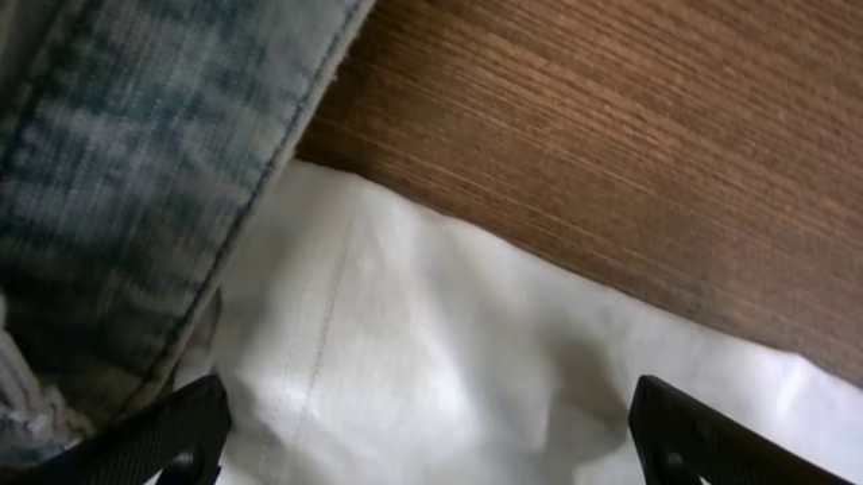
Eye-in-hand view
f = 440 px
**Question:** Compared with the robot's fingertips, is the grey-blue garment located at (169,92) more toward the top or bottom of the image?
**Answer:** Top.

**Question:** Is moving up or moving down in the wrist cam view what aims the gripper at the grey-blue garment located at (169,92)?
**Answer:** Up.

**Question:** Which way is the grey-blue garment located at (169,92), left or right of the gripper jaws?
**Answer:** Left.

